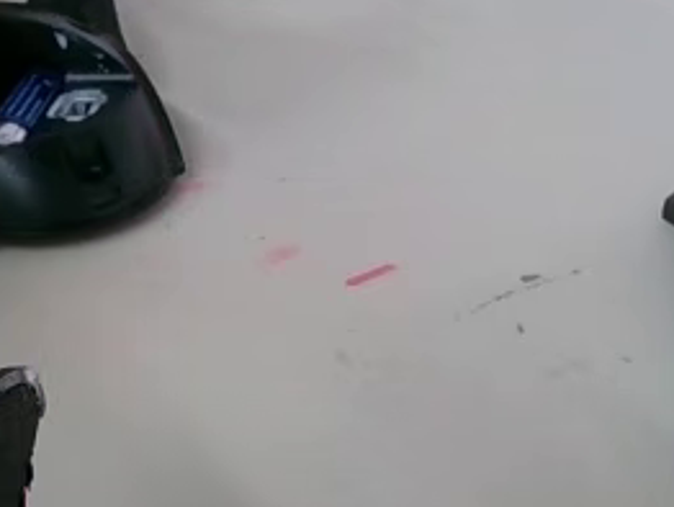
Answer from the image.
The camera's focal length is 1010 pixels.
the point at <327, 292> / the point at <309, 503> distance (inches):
2
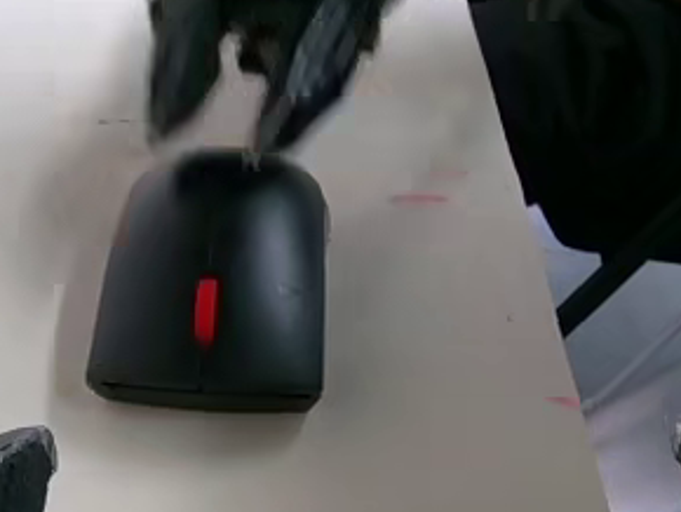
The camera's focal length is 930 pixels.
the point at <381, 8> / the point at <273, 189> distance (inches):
3
